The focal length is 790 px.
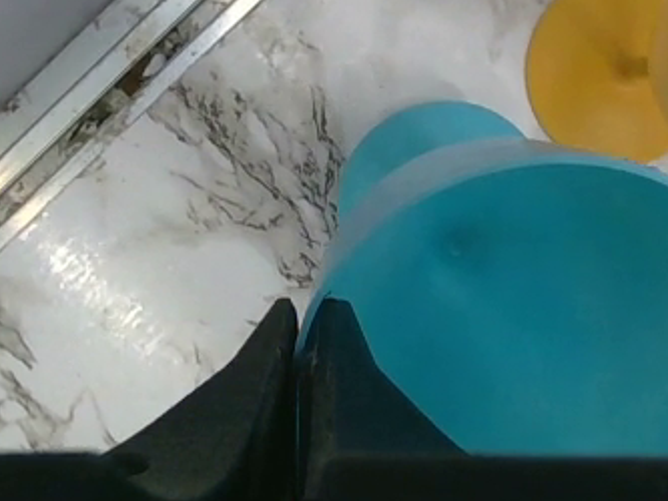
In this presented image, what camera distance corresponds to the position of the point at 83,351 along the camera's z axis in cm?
31.1

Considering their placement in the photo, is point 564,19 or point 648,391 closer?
point 648,391

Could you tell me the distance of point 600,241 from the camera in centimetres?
16.2

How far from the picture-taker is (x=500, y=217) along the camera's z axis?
0.18 meters

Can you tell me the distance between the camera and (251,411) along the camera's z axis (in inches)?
3.55

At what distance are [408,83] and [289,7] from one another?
53mm

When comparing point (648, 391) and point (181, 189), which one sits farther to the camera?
point (181, 189)

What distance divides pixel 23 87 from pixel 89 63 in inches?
1.16

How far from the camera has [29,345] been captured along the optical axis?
310 mm

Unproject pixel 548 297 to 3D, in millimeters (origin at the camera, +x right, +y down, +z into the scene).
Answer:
(48, 11, 177)

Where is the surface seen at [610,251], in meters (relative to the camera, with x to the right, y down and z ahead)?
(0.057, 0.000, 0.162)

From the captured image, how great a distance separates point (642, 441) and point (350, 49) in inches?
7.42

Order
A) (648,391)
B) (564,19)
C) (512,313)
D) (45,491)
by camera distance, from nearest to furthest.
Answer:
(45,491) < (648,391) < (512,313) < (564,19)

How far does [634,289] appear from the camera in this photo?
0.16 meters

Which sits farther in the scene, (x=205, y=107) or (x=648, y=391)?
(x=205, y=107)

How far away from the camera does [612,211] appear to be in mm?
154

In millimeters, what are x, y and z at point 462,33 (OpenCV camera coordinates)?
(49, -82, 294)

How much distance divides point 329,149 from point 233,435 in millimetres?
225

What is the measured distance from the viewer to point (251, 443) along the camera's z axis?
8.1 centimetres

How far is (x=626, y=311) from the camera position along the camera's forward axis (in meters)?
0.16

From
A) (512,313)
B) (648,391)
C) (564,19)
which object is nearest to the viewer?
(648,391)

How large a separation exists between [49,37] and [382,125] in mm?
129

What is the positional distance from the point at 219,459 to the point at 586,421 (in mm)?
110
